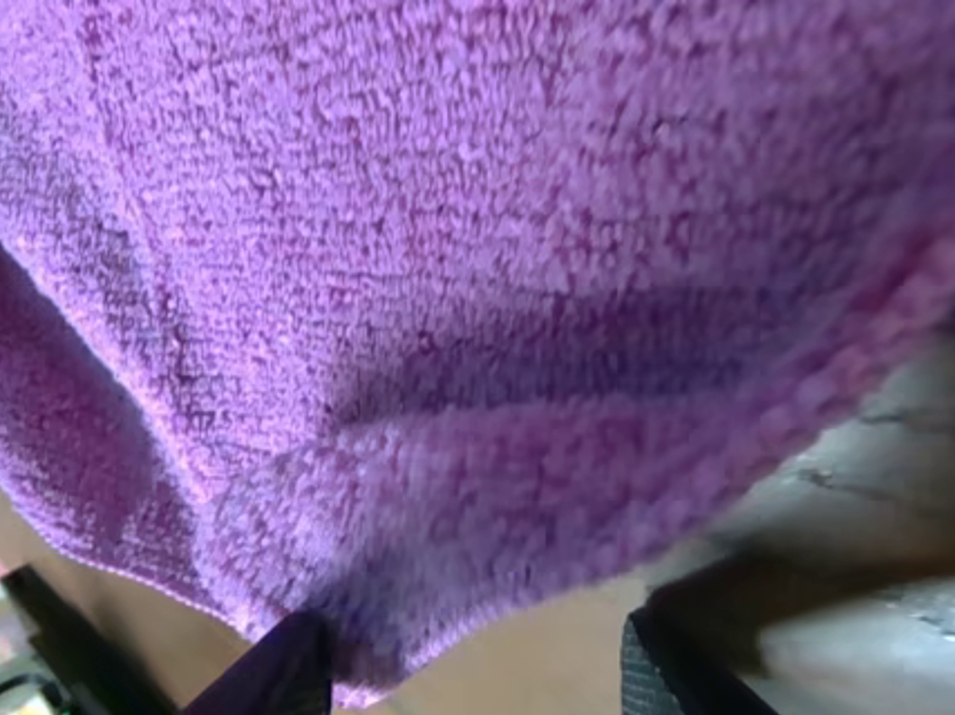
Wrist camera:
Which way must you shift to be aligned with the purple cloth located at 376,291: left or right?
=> left
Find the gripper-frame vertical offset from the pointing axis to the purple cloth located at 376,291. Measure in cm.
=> up 4.3 cm
